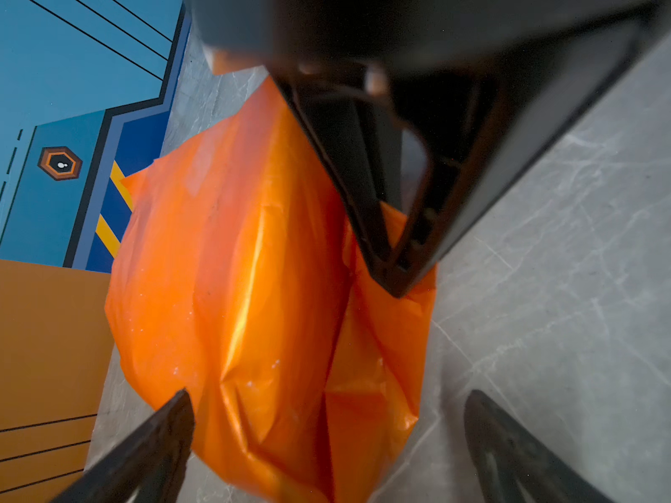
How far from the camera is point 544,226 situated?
4.65 inches

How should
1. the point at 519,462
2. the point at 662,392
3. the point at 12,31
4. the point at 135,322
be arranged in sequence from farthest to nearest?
the point at 12,31 → the point at 135,322 → the point at 662,392 → the point at 519,462

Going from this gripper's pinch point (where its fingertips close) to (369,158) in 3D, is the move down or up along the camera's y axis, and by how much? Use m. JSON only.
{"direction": "up", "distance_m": 0.076}

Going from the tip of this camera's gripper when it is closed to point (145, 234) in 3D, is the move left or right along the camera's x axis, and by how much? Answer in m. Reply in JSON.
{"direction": "left", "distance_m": 0.120}

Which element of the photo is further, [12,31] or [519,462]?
[12,31]

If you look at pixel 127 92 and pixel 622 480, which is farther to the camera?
pixel 127 92

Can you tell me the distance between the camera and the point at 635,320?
9.8cm

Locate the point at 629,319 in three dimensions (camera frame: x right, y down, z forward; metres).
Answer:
(0.100, 0.021, 0.099)

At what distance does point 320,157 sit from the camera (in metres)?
0.079

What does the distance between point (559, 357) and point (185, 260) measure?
164mm

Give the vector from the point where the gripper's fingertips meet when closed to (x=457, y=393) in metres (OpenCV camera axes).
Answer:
(0.056, 0.009, 0.032)

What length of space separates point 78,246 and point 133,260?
33.7 cm

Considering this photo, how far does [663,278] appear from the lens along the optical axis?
0.096 m

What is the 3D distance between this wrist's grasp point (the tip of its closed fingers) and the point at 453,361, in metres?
0.066

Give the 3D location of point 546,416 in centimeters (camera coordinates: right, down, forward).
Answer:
(7.8, 5.7, 10.7)

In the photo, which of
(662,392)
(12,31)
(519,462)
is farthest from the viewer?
(12,31)

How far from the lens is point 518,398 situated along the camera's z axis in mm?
113

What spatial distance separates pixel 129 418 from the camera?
0.336 meters

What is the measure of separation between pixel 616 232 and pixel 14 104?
60.9 cm

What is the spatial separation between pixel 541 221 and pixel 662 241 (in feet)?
0.111

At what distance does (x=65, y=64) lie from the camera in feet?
1.293

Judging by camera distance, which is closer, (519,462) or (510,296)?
(519,462)

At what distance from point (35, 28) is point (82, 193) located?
0.695ft

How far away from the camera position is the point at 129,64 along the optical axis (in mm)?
452

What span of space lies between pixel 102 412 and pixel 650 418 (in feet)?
1.803

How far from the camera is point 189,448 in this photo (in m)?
0.093

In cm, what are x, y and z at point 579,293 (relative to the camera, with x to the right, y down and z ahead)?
(9.1, 1.4, 10.8)
